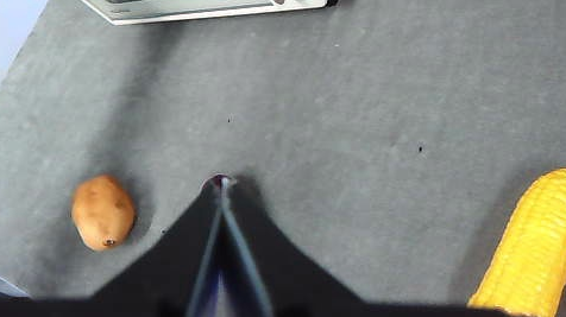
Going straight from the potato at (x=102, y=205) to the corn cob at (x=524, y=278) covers 399mm.
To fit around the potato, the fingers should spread 63mm.
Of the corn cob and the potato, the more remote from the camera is the potato.
